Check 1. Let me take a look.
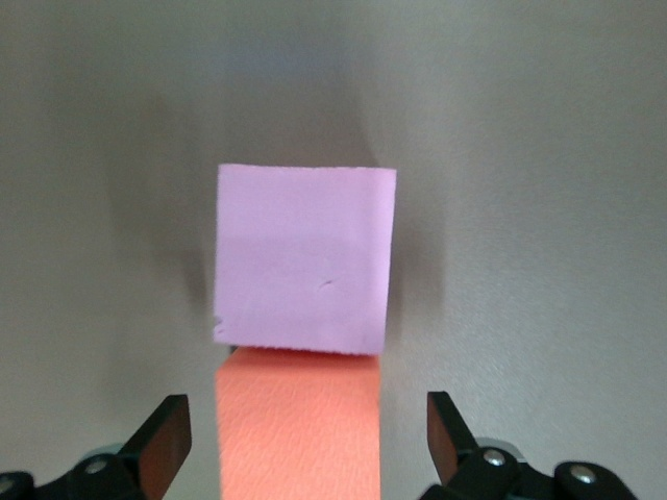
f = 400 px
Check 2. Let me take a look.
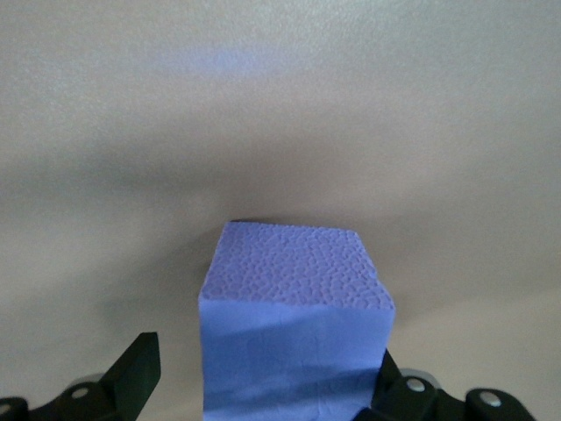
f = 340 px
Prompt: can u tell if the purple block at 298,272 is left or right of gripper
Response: Right

